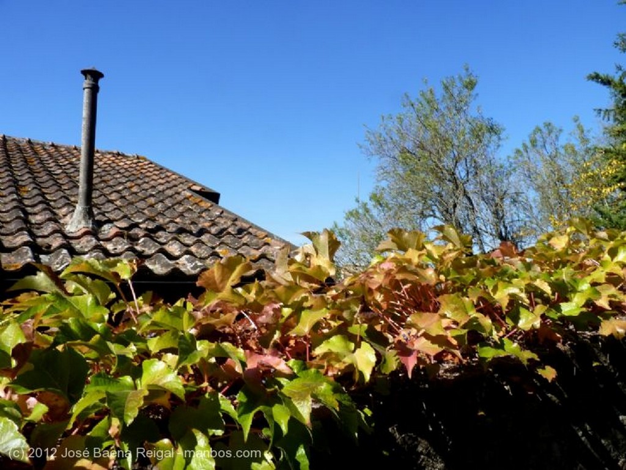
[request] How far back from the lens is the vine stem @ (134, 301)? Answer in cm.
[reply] 174.5 cm
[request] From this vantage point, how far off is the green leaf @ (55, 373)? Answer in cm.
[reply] 134.5 cm
